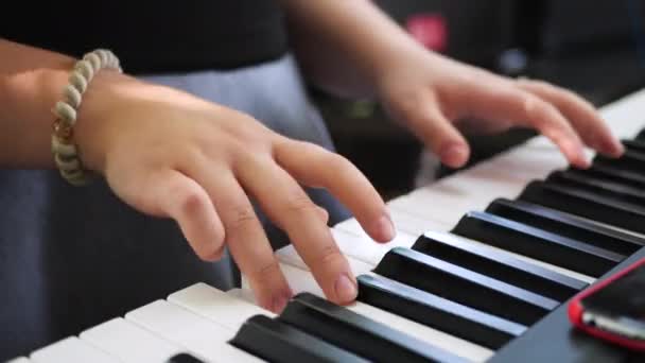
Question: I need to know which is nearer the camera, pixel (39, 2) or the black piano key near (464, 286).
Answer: The black piano key near (464, 286).

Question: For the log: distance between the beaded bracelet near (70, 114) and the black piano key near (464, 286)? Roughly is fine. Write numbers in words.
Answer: Twenty centimetres.

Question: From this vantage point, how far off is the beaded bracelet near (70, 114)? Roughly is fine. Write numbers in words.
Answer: Fifty-seven centimetres.

